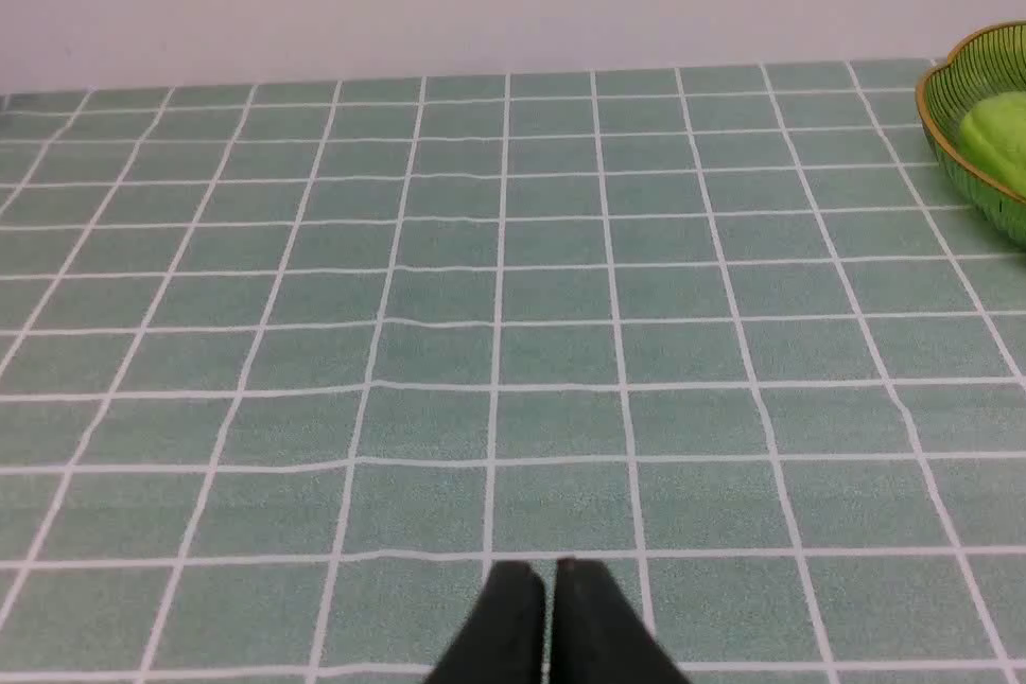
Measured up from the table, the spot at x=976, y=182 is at 28 mm.
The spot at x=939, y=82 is 32 mm above the table.
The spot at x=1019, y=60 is 31 mm above the table.
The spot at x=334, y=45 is 20 mm above the table.
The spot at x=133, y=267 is 0 mm above the table.
